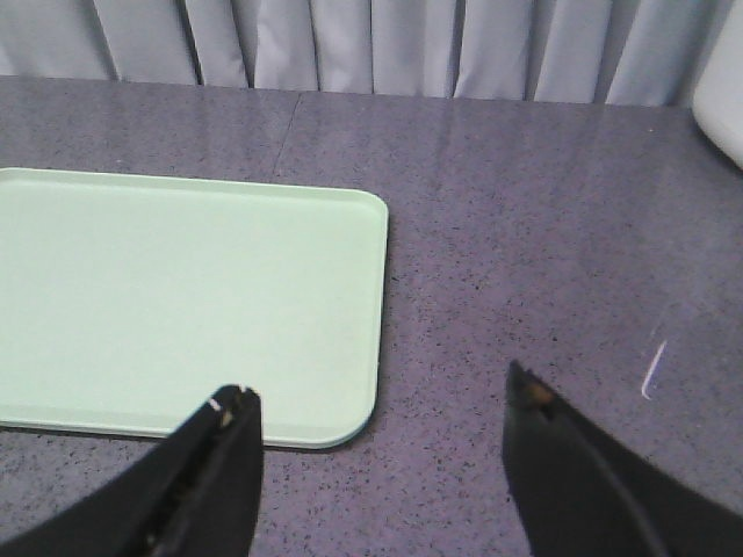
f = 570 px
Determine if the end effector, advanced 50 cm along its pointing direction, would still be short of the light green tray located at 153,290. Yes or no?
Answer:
No.
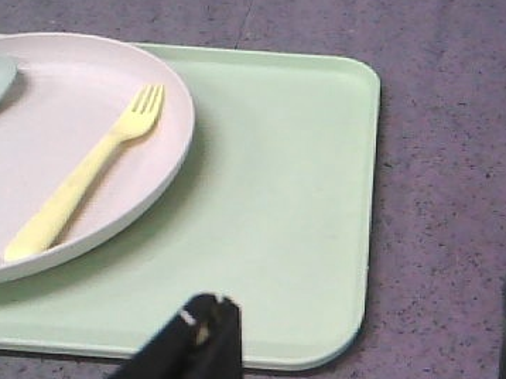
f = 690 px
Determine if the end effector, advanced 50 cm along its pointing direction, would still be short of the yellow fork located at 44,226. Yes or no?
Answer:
No.
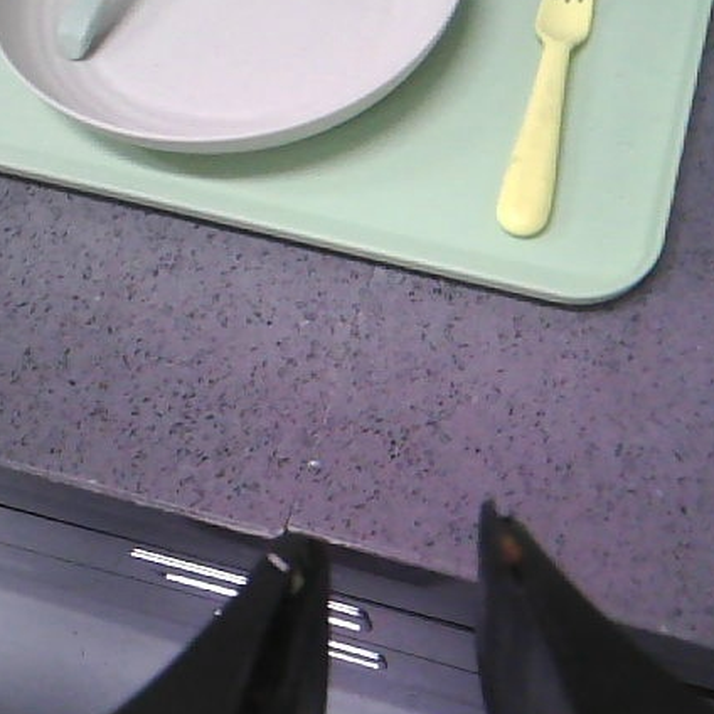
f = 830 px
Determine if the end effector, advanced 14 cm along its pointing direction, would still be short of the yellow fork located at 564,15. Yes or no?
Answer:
Yes.
